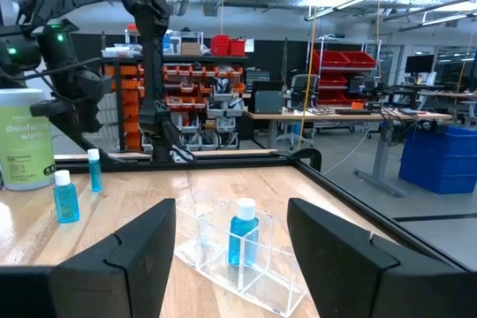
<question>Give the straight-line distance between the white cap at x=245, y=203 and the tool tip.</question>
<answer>24.6 centimeters</answer>
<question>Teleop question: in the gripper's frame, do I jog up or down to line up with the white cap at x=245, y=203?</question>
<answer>down</answer>
